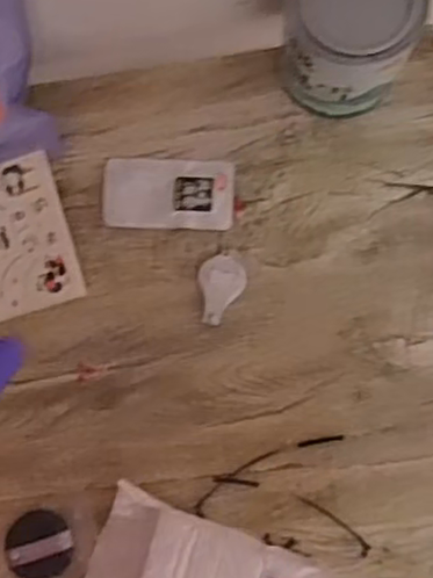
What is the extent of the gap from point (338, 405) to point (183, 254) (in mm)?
173

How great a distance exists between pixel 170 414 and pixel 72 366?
9.1 cm

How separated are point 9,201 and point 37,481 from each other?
23.3cm

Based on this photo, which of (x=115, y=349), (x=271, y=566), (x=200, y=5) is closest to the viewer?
(x=271, y=566)

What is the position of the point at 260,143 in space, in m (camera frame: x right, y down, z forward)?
(0.037, -0.123, 0.656)

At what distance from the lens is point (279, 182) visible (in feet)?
2.141

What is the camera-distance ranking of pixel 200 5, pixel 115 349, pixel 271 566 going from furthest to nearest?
pixel 200 5, pixel 115 349, pixel 271 566

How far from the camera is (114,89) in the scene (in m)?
0.675

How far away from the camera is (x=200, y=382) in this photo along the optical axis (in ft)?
2.089

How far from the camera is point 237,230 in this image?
64.8 centimetres

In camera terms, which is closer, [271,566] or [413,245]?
[271,566]

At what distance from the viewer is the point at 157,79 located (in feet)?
2.223

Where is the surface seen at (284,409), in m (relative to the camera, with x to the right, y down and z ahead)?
(0.054, 0.096, 0.638)

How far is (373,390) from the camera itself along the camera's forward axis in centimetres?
64.2

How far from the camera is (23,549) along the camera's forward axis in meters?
0.620

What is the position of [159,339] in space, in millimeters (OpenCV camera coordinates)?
(-47, 41, 642)

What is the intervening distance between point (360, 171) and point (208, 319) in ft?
0.586

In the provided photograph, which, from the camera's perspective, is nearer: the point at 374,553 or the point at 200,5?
the point at 374,553

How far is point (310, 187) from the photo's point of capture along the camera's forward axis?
0.652 meters

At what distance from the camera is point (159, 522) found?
60.4cm

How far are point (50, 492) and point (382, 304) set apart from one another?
30.9 centimetres

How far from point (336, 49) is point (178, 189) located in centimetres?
17.8
